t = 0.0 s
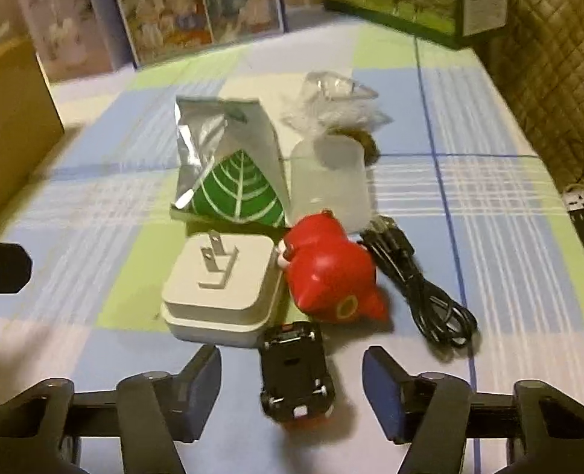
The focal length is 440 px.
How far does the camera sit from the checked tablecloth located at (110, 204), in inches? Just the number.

14.3

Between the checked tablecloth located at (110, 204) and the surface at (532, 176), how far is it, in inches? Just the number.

13.7

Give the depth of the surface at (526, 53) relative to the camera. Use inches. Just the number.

24.1

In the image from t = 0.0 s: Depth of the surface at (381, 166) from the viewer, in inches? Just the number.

13.7

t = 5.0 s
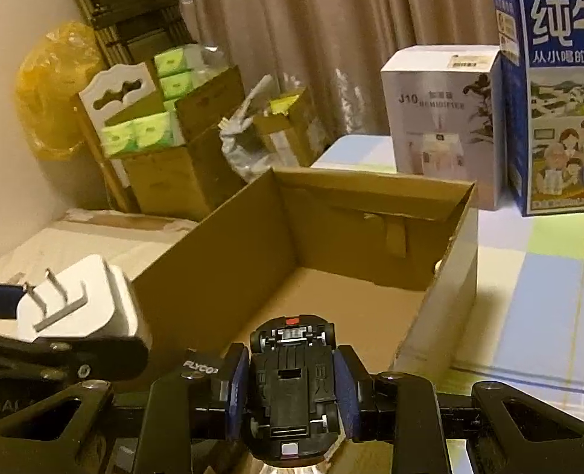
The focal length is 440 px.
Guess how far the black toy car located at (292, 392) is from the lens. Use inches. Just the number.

5.1

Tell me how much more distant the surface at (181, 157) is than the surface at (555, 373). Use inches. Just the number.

34.5

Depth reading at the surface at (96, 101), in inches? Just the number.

52.9

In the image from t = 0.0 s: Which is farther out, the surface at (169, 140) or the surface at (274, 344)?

surface at (169, 140)

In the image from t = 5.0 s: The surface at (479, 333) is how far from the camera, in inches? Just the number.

15.0

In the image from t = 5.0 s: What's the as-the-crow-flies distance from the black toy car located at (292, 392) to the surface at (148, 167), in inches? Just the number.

48.2

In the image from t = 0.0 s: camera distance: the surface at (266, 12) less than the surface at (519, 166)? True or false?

false

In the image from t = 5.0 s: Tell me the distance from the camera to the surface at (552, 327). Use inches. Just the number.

14.2

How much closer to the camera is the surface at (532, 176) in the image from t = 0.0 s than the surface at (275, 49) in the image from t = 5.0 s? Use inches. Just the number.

55.1

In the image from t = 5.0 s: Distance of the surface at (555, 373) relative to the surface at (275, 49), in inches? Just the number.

65.8

